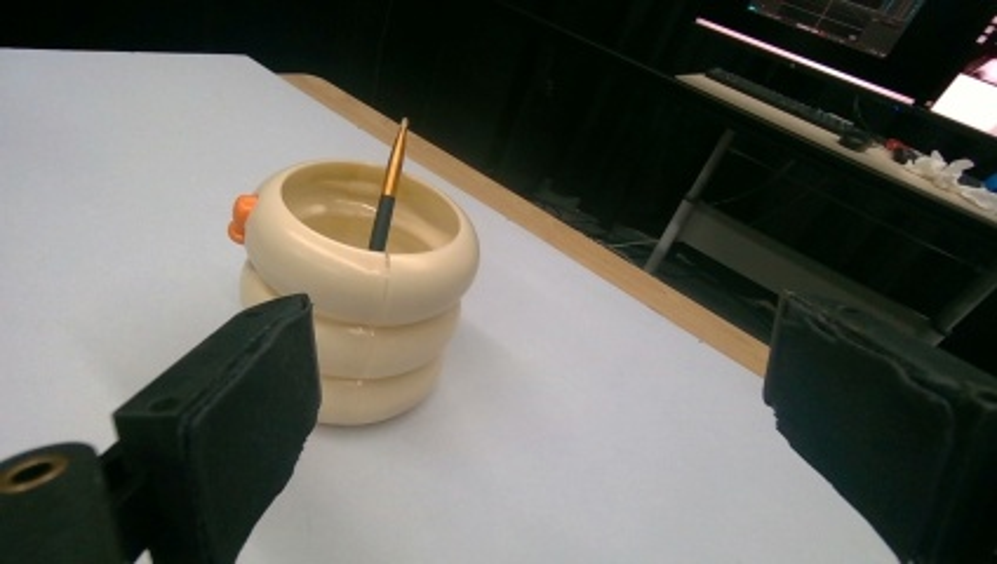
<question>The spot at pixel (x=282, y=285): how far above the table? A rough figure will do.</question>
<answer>It's 78 millimeters up.</answer>
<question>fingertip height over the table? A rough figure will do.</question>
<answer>The tips are 151 millimeters up.</answer>
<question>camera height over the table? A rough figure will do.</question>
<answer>It's 214 millimeters up.</answer>
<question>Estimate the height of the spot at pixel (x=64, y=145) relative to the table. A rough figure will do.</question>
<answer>Its height is 0 millimeters.</answer>
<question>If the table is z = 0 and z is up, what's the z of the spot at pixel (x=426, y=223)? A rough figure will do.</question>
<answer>It's 77 millimeters up.</answer>
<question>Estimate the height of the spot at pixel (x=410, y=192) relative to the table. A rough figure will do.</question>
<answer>Its height is 90 millimeters.</answer>
